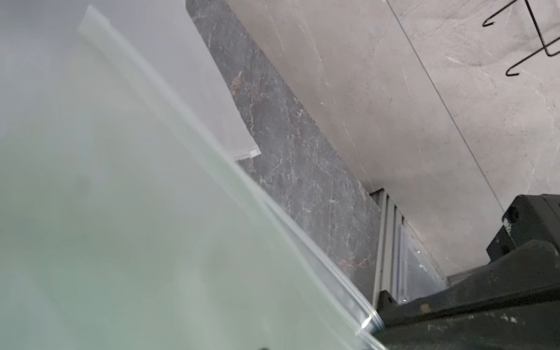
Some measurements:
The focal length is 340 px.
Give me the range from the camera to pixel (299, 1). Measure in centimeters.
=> 53.7 cm
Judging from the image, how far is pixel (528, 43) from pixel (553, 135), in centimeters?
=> 15.9 cm
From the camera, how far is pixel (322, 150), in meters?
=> 0.551 m
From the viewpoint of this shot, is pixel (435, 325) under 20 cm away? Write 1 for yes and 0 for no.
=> 1
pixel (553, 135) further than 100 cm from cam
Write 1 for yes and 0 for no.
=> 0
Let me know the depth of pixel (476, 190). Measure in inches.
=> 24.2 in
